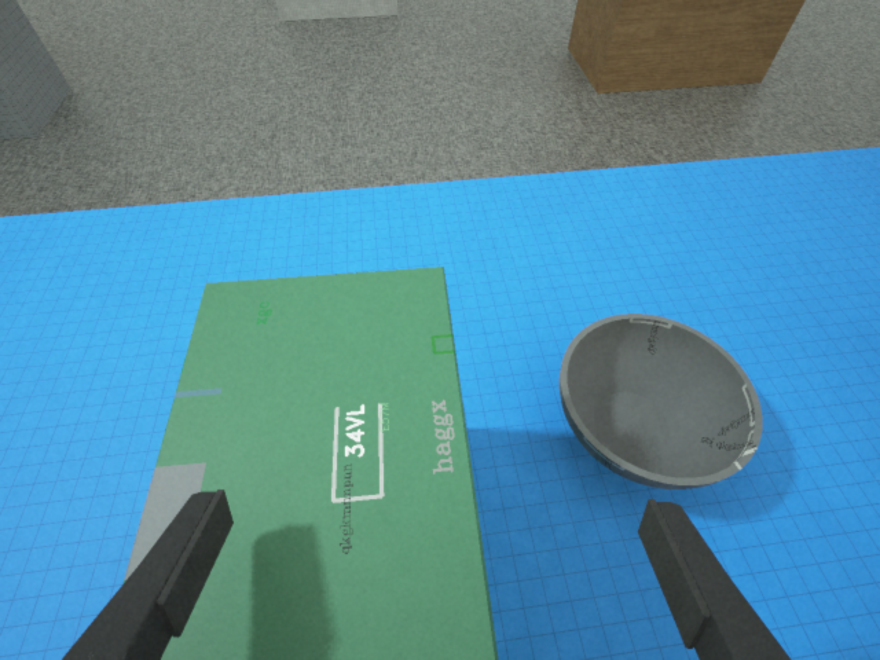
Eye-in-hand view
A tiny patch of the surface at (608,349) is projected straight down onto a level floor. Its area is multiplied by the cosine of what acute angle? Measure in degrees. 60°
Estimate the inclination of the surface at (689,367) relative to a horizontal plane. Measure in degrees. 62°
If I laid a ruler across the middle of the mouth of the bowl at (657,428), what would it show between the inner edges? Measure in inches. 3.4 in
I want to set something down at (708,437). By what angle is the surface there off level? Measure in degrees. 53°
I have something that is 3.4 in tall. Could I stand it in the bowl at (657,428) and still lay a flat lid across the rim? no
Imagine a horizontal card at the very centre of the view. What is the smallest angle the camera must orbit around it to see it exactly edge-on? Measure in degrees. 53°
